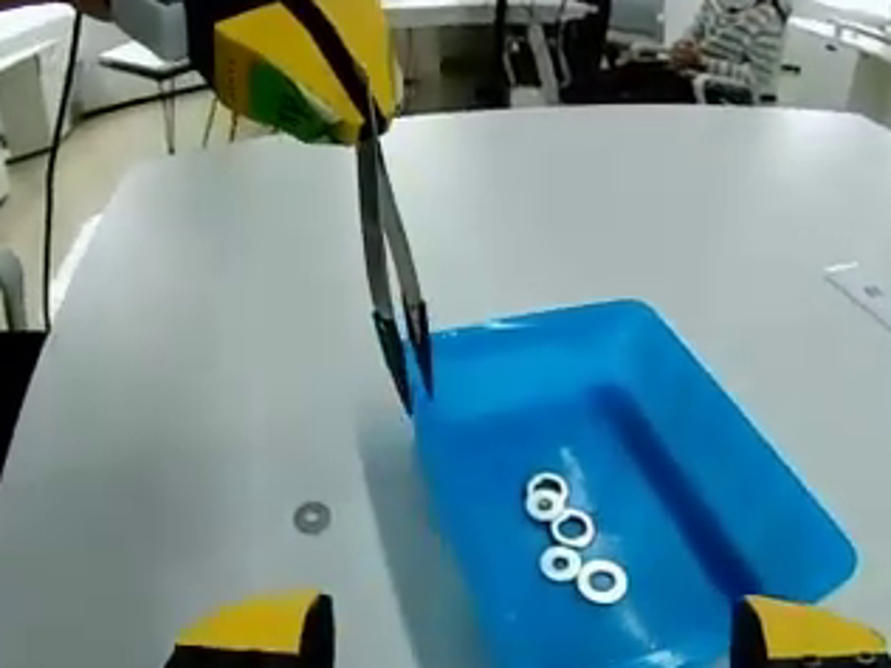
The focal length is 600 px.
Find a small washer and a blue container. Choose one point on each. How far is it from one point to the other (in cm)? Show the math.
Small washer: at (613, 579), depth ≈ 21.8 cm
Blue container: at (596, 396), depth ≈ 30.2 cm
Difference in the image plane ≈ 6.4 cm
Depth difference = 30.2 - 21.8 = 8.4 cm
Total distance = √(difference in the image plane² + depth difference²) = √(6.4² + 8.4²) = 10.6 cm
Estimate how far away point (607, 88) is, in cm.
221.7
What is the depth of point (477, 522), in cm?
23.9
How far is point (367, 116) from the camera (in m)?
0.14
